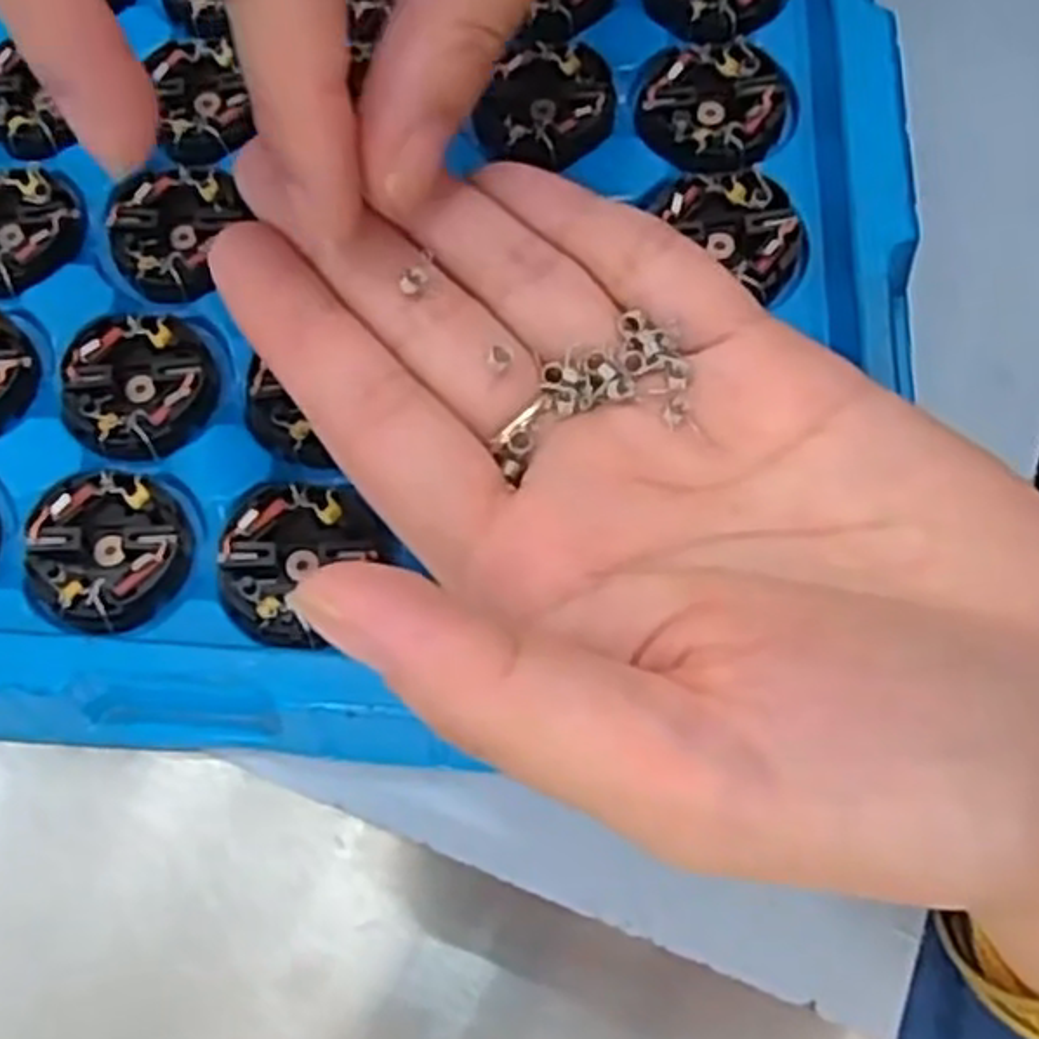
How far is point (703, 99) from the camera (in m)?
0.248
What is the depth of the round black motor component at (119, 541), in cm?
22.0
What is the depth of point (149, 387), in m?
0.230
